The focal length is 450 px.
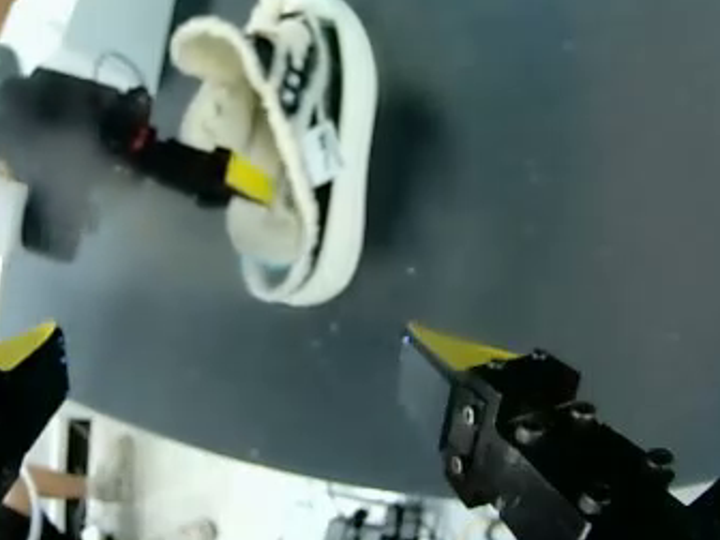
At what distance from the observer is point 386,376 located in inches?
11.50

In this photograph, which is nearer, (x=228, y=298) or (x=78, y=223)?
(x=78, y=223)

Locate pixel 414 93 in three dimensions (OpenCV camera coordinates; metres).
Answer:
(0.044, -0.125, 0.313)

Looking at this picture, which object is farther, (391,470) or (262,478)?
(262,478)

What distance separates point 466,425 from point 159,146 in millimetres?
250

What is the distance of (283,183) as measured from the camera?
0.300m

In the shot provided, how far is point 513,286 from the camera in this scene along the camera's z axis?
265 millimetres

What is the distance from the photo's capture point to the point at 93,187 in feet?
0.730

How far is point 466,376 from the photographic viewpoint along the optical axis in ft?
0.288

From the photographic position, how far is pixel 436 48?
30.8 cm

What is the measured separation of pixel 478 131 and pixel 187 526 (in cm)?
143.5

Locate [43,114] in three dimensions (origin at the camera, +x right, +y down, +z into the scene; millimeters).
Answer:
(-180, -85, 204)

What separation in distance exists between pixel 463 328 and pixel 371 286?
0.071 m

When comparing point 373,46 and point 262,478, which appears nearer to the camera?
point 373,46

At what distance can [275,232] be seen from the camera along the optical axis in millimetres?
297

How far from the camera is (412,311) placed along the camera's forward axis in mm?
292

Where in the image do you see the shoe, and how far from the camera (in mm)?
(298, 140), 265 mm

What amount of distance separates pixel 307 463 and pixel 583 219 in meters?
0.239
